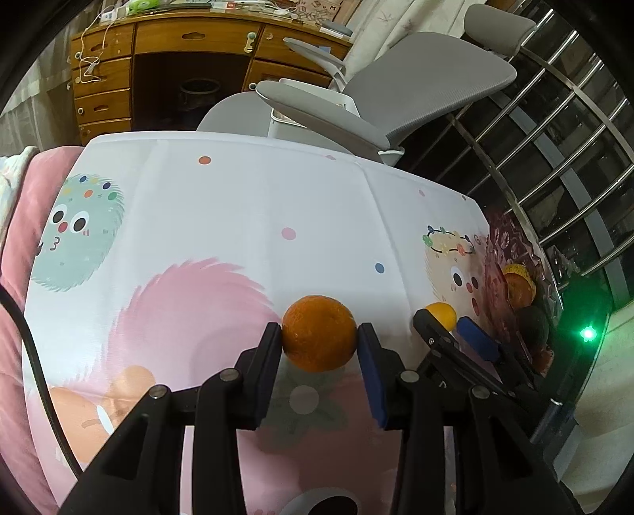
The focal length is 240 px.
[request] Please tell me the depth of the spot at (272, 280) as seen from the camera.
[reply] 178 millimetres.
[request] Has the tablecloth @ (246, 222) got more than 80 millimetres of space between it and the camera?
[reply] Yes.
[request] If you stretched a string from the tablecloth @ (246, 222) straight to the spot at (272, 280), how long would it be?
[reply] 54 millimetres.
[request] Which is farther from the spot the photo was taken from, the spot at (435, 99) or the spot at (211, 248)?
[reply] The spot at (435, 99).
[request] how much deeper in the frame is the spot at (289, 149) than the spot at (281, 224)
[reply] 50 millimetres.
